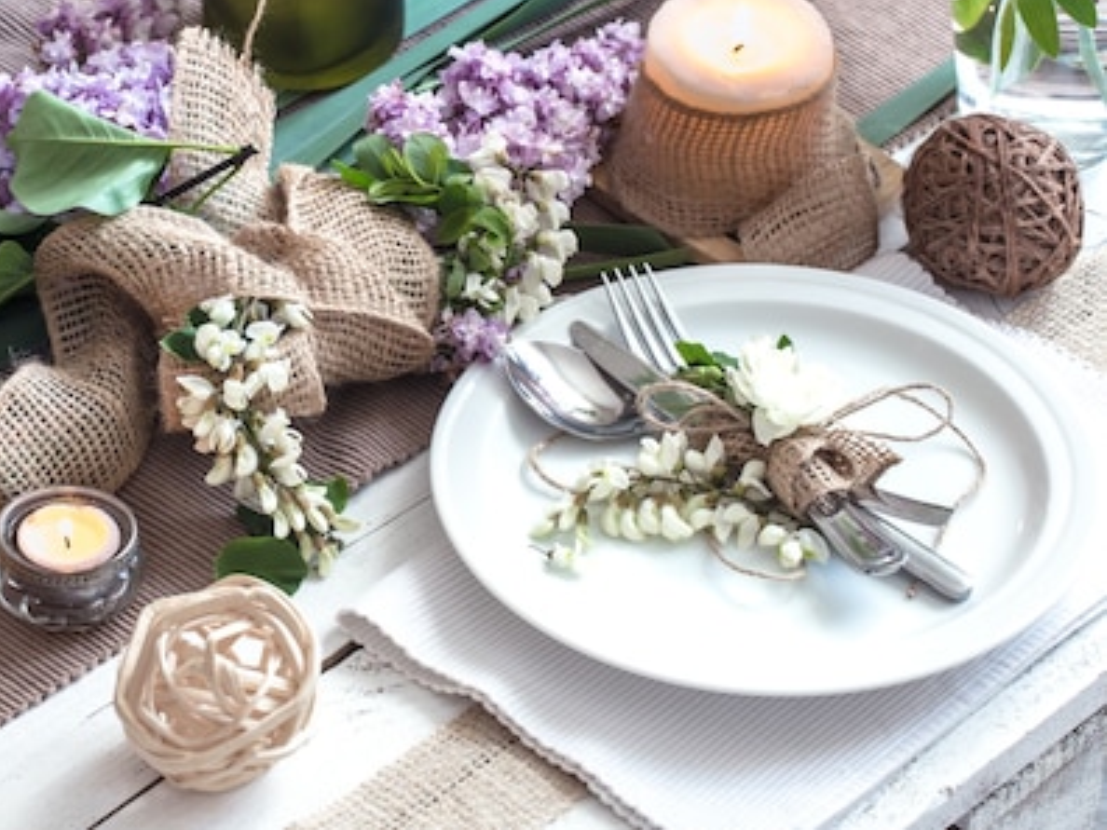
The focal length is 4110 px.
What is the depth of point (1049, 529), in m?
1.54
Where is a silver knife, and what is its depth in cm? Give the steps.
Location: (831, 515)
Endpoints: (568, 328), (965, 596)
Apparent size = √((965 − 568)² + (596 − 328)²) = 479 px
Physical size ≈ 17.9 cm
Distance = focal length × physical size / apparent size = 4110 × 17.9 / 479 = 153.6 cm
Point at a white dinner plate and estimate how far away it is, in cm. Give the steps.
Location: (834, 599)
Endpoints: (443, 521), (1091, 482)
Apparent size = √((1091 − 443)² + (521 − 482)²) = 649 px
Physical size ≈ 24.5 cm
Distance = focal length × physical size / apparent size = 4110 × 24.5 / 649 = 155.2 cm
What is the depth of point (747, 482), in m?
1.56
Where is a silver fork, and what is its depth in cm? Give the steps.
Location: (828, 512)
Endpoints: (605, 278), (960, 599)
Apparent size = √((960 − 605)² + (599 − 278)²) = 479 px
Physical size ≈ 17.9 cm
Distance = focal length × physical size / apparent size = 4110 × 17.9 / 479 = 153.6 cm
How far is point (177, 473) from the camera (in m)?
1.61
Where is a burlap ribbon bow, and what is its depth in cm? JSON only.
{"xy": [188, 269], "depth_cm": 160.0}
